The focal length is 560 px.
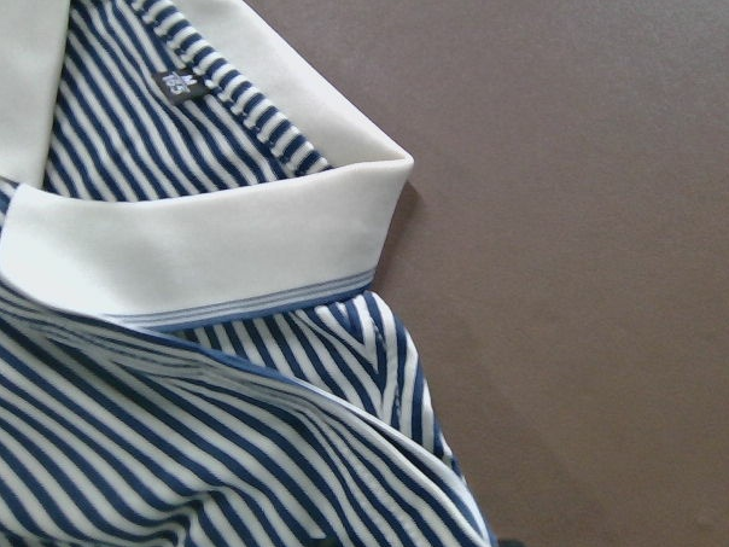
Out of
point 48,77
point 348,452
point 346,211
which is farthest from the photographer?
point 48,77

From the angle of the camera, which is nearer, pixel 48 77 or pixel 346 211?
pixel 346 211

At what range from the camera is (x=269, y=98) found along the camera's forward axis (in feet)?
0.597

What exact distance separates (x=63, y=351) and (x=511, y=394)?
13.3cm

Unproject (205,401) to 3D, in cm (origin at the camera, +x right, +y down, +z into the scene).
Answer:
(-4.6, 3.7, 16.2)

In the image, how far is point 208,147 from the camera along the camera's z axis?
0.598 feet

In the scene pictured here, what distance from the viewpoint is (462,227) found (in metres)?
0.176

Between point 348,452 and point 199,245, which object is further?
point 199,245

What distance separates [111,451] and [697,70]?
215 mm

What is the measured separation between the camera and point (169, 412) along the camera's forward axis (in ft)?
0.532

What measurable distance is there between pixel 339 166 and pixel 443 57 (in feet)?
0.176

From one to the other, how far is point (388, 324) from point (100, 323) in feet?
0.265

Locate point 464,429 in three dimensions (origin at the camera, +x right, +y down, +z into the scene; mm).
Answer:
(29, 46, 164)

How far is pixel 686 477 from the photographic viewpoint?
0.156 m

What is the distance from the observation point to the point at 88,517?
15.2 cm

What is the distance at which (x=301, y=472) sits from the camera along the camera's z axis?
0.509 feet

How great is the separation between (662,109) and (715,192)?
0.031 metres

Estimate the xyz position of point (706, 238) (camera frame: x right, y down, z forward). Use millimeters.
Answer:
(104, -11, 169)

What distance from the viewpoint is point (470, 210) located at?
17.7 cm

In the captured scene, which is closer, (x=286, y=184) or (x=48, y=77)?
(x=286, y=184)

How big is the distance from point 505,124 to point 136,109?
0.124 m

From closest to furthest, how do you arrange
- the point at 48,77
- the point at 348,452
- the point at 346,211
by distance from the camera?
the point at 348,452 < the point at 346,211 < the point at 48,77

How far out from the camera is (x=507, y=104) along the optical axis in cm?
18.3
